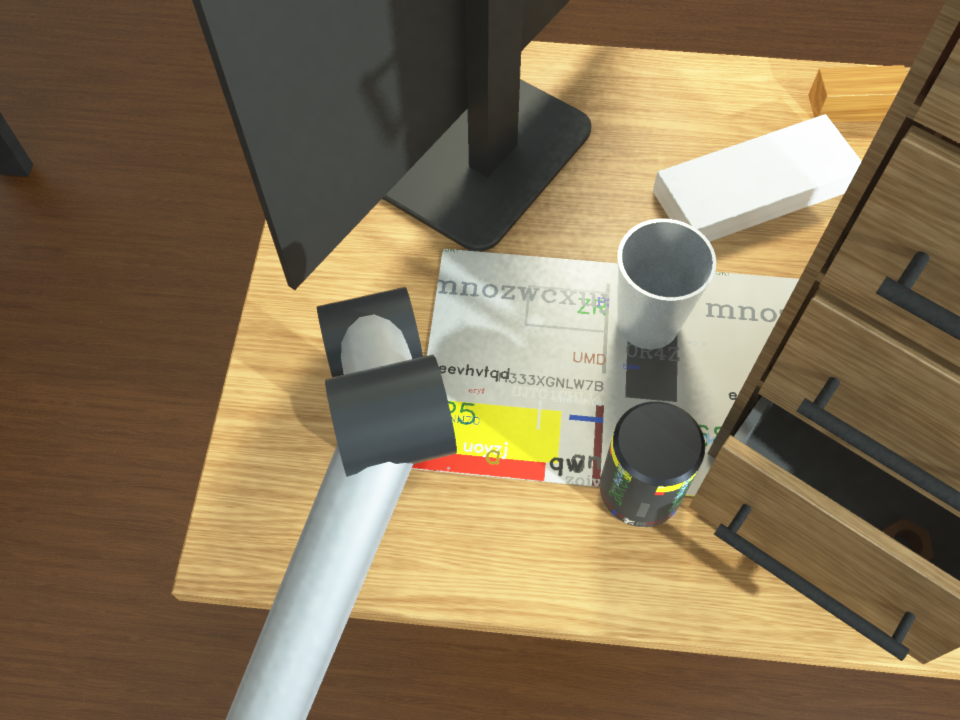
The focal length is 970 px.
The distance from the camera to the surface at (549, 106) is 107.3 centimetres.
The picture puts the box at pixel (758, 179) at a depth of 99.4 centimetres.
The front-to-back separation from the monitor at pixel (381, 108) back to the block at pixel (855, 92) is 22.0 centimetres.
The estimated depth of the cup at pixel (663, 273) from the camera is 92.8 centimetres.
